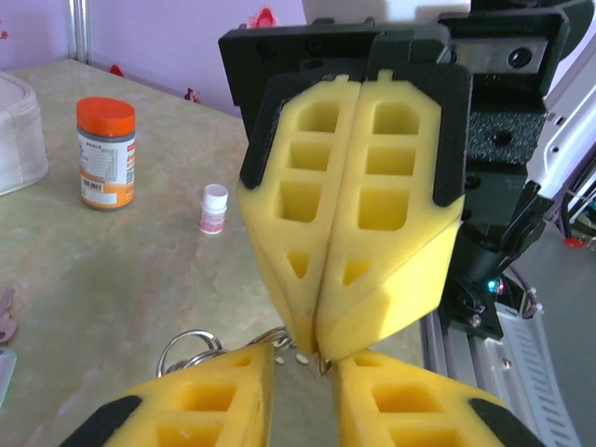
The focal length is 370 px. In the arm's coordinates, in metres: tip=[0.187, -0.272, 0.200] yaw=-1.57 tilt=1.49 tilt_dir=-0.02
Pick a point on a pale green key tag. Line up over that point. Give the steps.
Pale green key tag: pixel (6, 354)
Where the gripper would land: (302, 337)
Offset right in the picture ≈ -0.163 m
Offset up in the picture ≈ 0.090 m, after correcting for the viewing angle (in raw pixels, the point is below the landing spot)
Picture right, in the arm's axes = (cos(yaw), sin(yaw)) = (cos(-1.57), sin(-1.57)) = (0.001, -1.000)
Picture up, in the arm's axes = (-sin(yaw), cos(yaw)) = (1.000, 0.001)
Move = offset right × picture right + offset up × picture up = -0.163 × (0.001, -1.000) + 0.090 × (1.000, 0.001) = (0.090, 0.163) m
Goal = tip + move = (0.187, -0.272) + (0.090, 0.163) = (0.277, -0.109) m
Length of the move = √(0.090² + 0.163²) = 0.186 m
Lined up before moving (within 0.02 m)? 0.186 ≥ 0.02, so no
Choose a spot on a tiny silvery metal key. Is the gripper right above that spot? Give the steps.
Tiny silvery metal key: pixel (6, 323)
Where the gripper would land: (302, 337)
Offset right in the picture ≈ -0.179 m
Offset up in the picture ≈ 0.114 m
Picture right, in the arm's axes = (cos(yaw), sin(yaw)) = (cos(-1.57), sin(-1.57)) = (0.001, -1.000)
Picture up, in the arm's axes = (-sin(yaw), cos(yaw)) = (1.000, 0.001)
Move = offset right × picture right + offset up × picture up = -0.179 × (0.001, -1.000) + 0.114 × (1.000, 0.001) = (0.114, 0.179) m
Goal = tip + move = (0.187, -0.272) + (0.114, 0.179) = (0.301, -0.093) m
Length of the move = √(0.114² + 0.179²) = 0.212 m
Lined up (within 0.02 m)? 0.212 ≥ 0.02, so no
